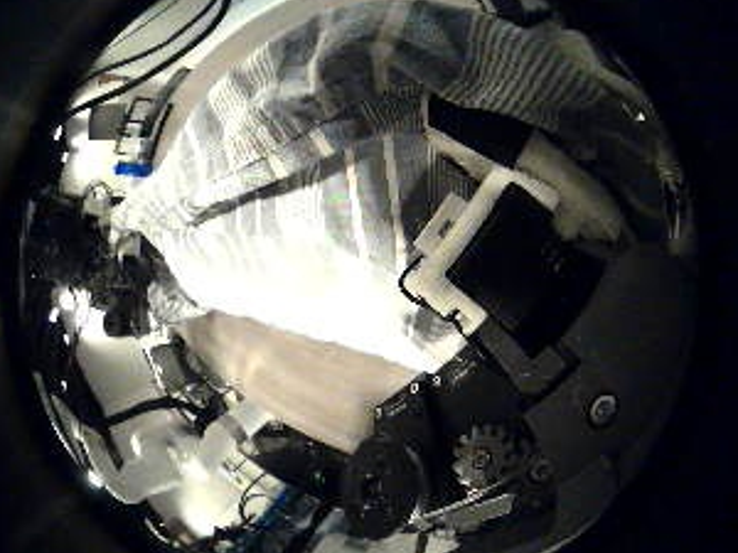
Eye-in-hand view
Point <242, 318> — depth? About 27.4 centimeters.
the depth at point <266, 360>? 27.3 centimeters or so.
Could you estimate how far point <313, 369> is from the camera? It's about 24.1 centimeters away.
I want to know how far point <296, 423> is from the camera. I'd estimate 28.9 centimeters.
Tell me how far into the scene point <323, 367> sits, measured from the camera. It's about 23.4 centimeters away.
